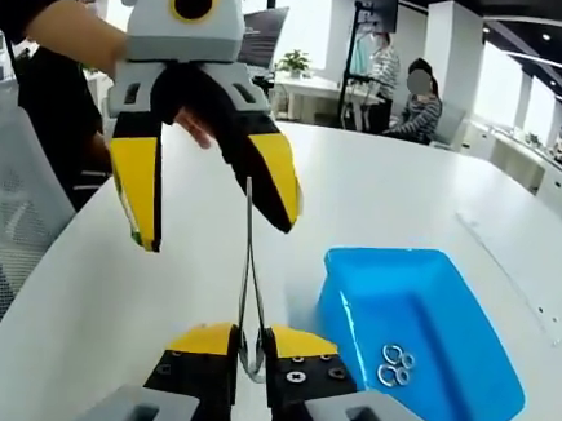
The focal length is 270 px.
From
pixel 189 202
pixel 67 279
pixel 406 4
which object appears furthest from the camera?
pixel 406 4

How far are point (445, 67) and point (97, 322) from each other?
14.696 feet

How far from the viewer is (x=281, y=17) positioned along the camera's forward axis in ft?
2.32

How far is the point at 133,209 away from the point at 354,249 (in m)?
0.17

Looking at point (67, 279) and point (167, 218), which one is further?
point (167, 218)

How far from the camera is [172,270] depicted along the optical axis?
0.749ft

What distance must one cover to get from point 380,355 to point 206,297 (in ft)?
0.48

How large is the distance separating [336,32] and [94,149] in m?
4.26

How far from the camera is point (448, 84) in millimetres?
3199

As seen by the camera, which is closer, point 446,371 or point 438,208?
point 446,371

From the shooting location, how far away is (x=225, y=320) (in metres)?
0.20

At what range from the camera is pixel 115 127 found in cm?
10.3

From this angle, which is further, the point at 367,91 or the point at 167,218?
the point at 367,91

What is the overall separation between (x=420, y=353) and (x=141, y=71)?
0.29 meters

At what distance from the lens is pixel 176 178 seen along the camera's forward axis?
37.8 cm

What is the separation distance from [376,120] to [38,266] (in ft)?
8.24

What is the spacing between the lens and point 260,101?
0.486 feet

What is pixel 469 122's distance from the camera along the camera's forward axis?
2.69 m

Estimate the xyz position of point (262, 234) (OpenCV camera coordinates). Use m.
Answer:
(-0.020, 0.026, 0.298)

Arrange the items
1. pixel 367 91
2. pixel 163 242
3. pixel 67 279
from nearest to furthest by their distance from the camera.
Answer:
pixel 67 279 < pixel 163 242 < pixel 367 91

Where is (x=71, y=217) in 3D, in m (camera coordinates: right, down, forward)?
(-0.256, 0.011, 0.265)

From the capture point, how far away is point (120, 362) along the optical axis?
14.2 centimetres

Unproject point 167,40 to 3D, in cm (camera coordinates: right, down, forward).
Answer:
(-6.7, -10.4, 13.2)
